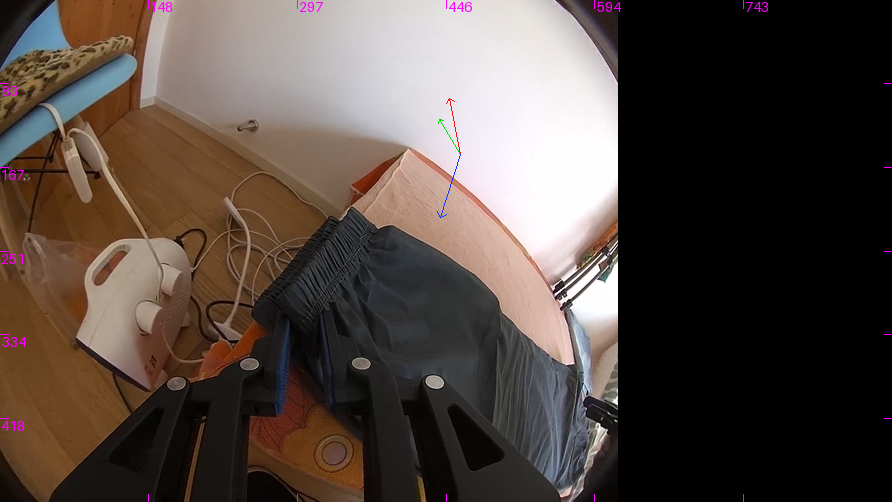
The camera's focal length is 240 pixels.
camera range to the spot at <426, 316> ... 15 centimeters
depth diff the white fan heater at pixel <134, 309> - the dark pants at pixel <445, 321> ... 6 centimeters
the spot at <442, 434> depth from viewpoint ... 4 centimeters
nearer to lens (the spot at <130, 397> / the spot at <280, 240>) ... the spot at <130, 397>
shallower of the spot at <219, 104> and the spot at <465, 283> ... the spot at <465, 283>
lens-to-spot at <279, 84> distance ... 58 centimeters
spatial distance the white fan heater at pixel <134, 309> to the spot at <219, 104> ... 79 centimeters
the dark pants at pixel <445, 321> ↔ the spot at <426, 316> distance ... 2 centimeters
